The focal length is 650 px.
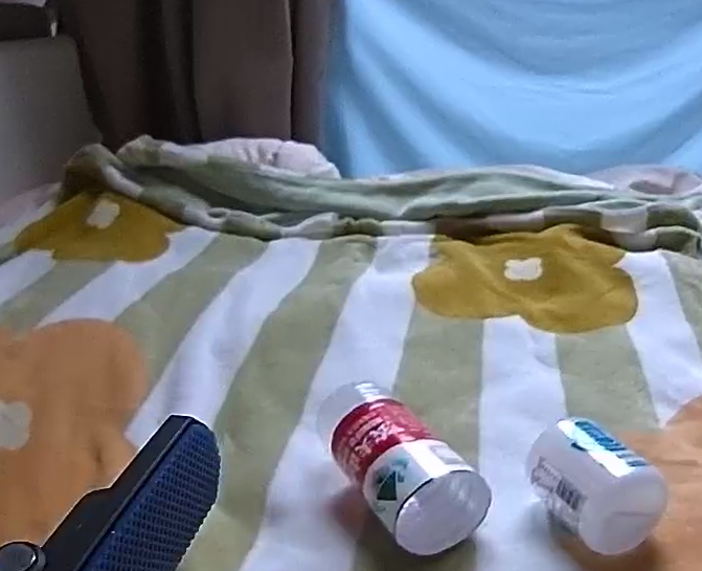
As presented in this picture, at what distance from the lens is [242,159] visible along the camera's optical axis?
888 mm

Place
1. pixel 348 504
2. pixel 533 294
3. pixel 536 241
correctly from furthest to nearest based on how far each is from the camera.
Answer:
pixel 536 241 → pixel 533 294 → pixel 348 504

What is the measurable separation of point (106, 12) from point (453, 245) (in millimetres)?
826

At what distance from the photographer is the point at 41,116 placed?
39.53 inches

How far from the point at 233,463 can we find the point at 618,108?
1.04m

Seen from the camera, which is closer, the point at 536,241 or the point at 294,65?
the point at 536,241

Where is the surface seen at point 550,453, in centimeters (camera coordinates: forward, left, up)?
(35.9, -11.4, -10.0)

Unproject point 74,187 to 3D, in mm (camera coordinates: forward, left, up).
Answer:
(847, 396, 129)

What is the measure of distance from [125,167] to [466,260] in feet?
1.60

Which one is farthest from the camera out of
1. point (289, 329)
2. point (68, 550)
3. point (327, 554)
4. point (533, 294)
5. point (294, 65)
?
point (294, 65)

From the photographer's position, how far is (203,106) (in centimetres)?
108.9

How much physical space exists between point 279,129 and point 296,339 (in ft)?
2.10

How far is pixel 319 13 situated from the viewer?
42.87 inches

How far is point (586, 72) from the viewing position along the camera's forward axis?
1140mm

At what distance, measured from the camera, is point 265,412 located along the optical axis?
50.2 centimetres

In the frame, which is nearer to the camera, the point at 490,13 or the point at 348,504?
the point at 348,504

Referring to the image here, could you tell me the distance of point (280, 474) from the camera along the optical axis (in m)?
0.43

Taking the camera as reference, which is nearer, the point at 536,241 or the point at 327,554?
the point at 327,554

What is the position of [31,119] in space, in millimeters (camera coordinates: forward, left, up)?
(980, 557, 262)

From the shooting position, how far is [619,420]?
0.45 metres

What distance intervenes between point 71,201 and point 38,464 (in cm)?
49.4

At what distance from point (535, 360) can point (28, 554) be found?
1.675 ft

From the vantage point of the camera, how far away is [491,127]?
3.984ft
